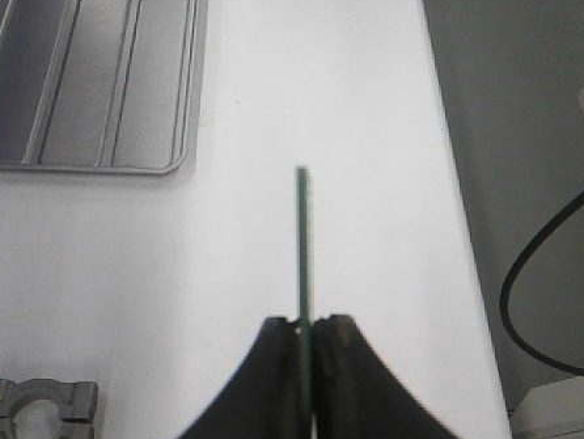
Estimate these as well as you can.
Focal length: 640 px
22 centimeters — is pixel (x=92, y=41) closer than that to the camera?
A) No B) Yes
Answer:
A)
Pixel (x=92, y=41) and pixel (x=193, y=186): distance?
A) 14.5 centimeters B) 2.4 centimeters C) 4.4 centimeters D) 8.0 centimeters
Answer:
A)
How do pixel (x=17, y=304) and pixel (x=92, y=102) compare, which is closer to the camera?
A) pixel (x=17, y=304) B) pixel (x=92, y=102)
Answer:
A)
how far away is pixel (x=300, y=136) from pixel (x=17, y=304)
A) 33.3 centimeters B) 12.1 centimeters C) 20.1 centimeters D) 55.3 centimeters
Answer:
C)
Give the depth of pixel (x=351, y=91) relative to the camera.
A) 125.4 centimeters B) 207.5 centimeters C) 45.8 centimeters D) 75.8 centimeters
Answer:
C)
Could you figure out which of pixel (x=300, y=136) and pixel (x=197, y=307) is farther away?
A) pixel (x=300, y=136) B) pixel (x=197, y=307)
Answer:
A)
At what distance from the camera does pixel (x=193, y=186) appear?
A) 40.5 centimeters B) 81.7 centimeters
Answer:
A)
